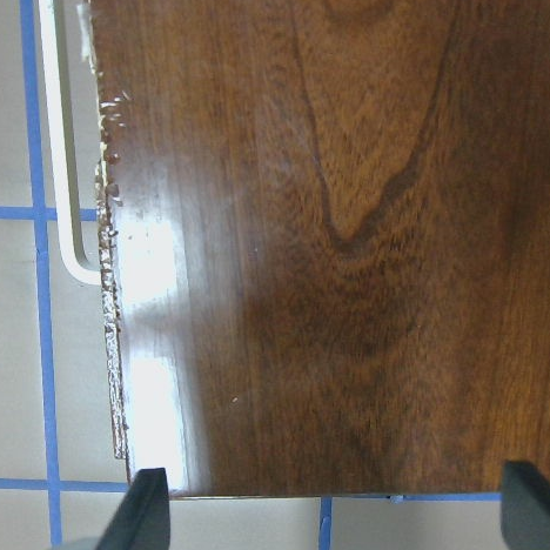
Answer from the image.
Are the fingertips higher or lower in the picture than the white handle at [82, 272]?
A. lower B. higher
A

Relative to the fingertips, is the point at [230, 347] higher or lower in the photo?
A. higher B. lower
A

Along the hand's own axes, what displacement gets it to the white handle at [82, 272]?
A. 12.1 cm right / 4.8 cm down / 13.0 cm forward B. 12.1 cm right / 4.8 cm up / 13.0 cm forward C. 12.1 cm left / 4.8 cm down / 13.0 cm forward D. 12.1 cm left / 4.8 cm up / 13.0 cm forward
D

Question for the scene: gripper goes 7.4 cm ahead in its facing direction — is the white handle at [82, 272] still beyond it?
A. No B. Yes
B

